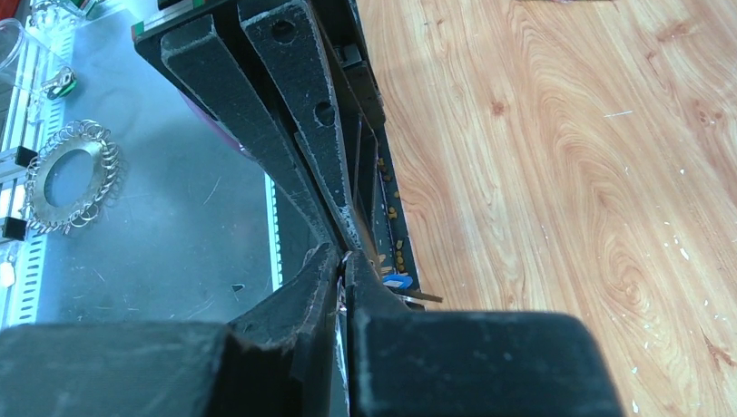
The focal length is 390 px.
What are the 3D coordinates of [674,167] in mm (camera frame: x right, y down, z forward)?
(258, -35, 331)

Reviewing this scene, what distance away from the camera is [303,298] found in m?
0.091

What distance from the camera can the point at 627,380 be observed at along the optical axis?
298mm

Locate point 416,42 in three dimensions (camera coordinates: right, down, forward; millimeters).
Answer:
(54, -189, 440)

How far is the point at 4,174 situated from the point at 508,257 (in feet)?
2.325

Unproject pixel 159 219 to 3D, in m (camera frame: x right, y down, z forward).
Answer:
(-0.256, 0.014, 0.468)

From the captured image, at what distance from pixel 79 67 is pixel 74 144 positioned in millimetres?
150

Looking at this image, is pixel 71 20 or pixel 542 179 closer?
pixel 542 179

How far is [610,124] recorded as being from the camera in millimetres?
356

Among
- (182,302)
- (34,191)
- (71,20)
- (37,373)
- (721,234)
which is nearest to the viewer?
(37,373)

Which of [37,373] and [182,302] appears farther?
[182,302]

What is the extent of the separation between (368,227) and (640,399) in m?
0.267

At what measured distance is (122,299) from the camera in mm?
448

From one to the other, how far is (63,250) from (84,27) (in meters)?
0.389

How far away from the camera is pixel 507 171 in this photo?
37.0cm

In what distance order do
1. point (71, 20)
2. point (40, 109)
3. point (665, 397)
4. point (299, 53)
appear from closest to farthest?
point (299, 53) < point (665, 397) < point (40, 109) < point (71, 20)

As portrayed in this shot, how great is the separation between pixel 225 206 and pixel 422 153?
0.232 metres

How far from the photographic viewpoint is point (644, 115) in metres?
0.350

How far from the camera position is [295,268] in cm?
39.7

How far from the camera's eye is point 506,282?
34.2 cm

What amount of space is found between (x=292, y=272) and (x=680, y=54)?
1.366 feet

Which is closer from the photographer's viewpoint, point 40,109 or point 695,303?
point 695,303

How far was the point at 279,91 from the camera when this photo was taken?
13.6cm
